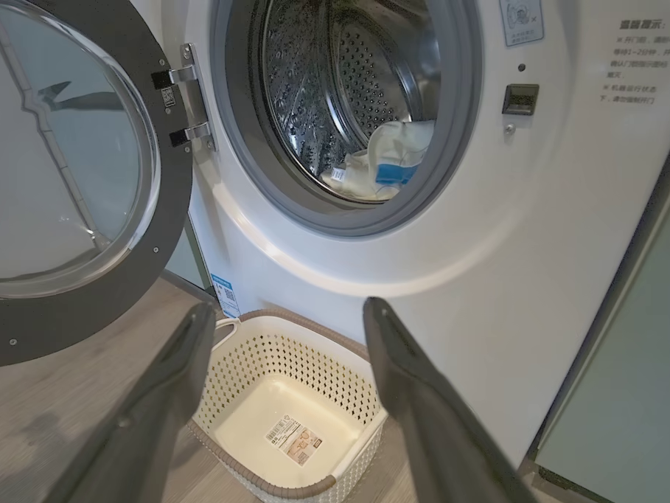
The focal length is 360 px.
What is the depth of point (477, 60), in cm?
26.1
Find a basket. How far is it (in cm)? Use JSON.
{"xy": [290, 417], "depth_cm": 58.7}
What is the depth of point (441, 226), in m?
0.35
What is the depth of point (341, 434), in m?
0.55
